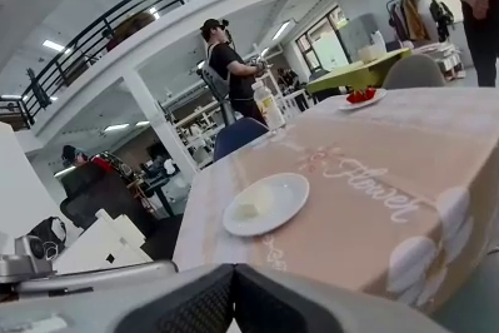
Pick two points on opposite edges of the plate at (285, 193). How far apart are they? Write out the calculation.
Real size ≈ 14.8 cm
Edges: (225, 228), (306, 181)
Apparent size = √((306 - 225)² + (228 - 181)²) = 94 px
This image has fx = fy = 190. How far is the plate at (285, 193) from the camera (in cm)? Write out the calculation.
Depth = focal length · real size / apparent size = 190 · 14.8 / 94 = 29.9 cm
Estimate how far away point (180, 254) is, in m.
0.30
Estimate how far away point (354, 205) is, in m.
0.20
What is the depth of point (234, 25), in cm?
320.4
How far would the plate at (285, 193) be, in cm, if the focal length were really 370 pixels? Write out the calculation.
Depth = focal length · real size / apparent size = 370 · 14.8 / 94 = 58.3 cm
